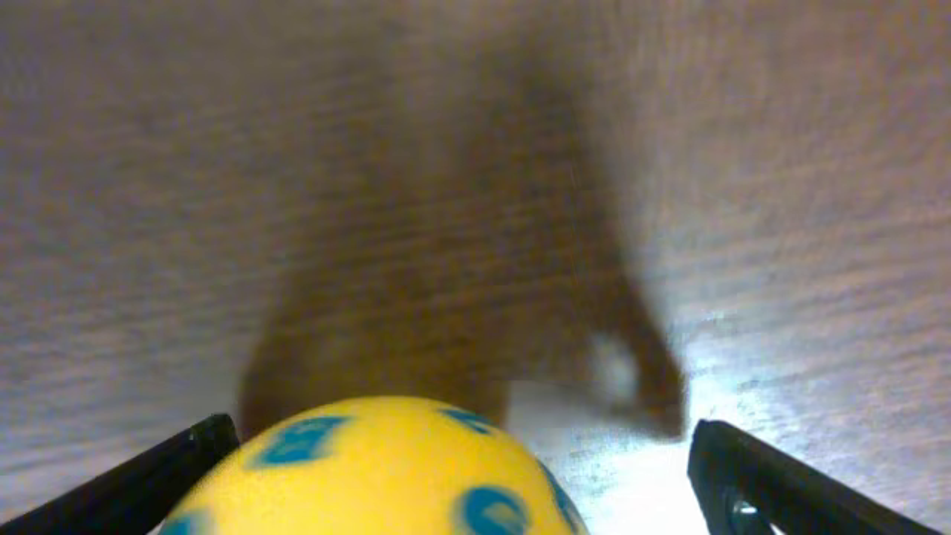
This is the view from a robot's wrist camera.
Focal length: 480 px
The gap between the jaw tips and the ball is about 3.9 cm.
